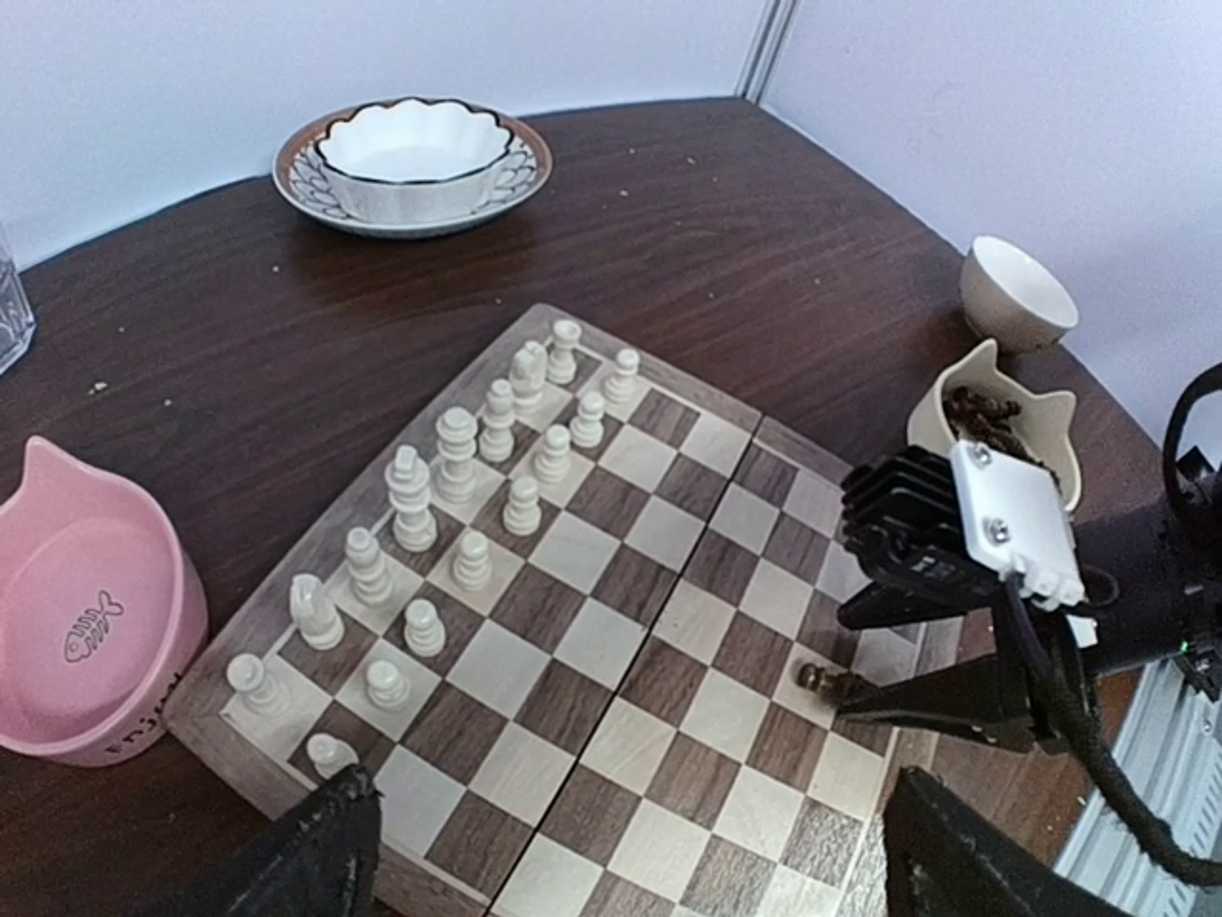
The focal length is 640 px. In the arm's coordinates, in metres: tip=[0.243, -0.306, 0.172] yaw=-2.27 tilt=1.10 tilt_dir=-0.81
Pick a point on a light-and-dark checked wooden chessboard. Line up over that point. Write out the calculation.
Light-and-dark checked wooden chessboard: at (613, 746)
Going straight down, the gripper lands at: (549, 858)
Error right in the picture: about 0.022 m
Error up in the picture: about 0.044 m
Picture right, in the arm's axes = (cos(yaw), sin(yaw)) = (cos(-2.27), sin(-2.27)) = (-0.644, -0.765)
Picture up, in the arm's axes = (-sin(yaw), cos(yaw)) = (0.765, -0.644)
Move = error right * picture right + error up * picture up = 0.022 * (-0.644, -0.765) + 0.044 * (0.765, -0.644) = (0.019, -0.045) m
New position = tip + move = (0.243, -0.306) + (0.019, -0.045) = (0.262, -0.351) m
Length of the move = sqrt(0.019^2 + (-0.045)^2) = 0.049 m
Already lined up (within 0.02 m)? 0.049 >= 0.02, so no
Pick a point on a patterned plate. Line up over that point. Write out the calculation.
Patterned plate: at (298, 180)
Going straight down, the gripper lands at: (549, 858)
Error right in the picture: about -0.214 m
Error up in the picture: about 0.371 m
Picture right, in the arm's axes = (cos(yaw), sin(yaw)) = (cos(-2.27), sin(-2.27)) = (-0.644, -0.765)
Picture up, in the arm's axes = (-sin(yaw), cos(yaw)) = (0.765, -0.644)
Move = error right * picture right + error up * picture up = -0.214 * (-0.644, -0.765) + 0.371 * (0.765, -0.644) = (0.422, -0.075) m
New position = tip + move = (0.243, -0.306) + (0.422, -0.075) = (0.665, -0.381) m
Length of the move = sqrt(0.422^2 + (-0.075)^2) = 0.429 m
Already lined up (within 0.02 m)? 0.429 >= 0.02, so no
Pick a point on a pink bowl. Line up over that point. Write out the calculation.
Pink bowl: at (104, 610)
Going straight down, the gripper lands at: (549, 858)
Error right in the picture: about -0.206 m
Error up in the picture: about 0.067 m
Picture right, in the arm's axes = (cos(yaw), sin(yaw)) = (cos(-2.27), sin(-2.27)) = (-0.644, -0.765)
Picture up, in the arm's axes = (-sin(yaw), cos(yaw)) = (0.765, -0.644)
Move = error right * picture right + error up * picture up = -0.206 * (-0.644, -0.765) + 0.067 * (0.765, -0.644) = (0.184, 0.114) m
New position = tip + move = (0.243, -0.306) + (0.184, 0.114) = (0.427, -0.192) m
Length of the move = sqrt(0.184^2 + 0.114^2) = 0.216 m
Already lined up (within 0.02 m)? 0.216 >= 0.02, so no
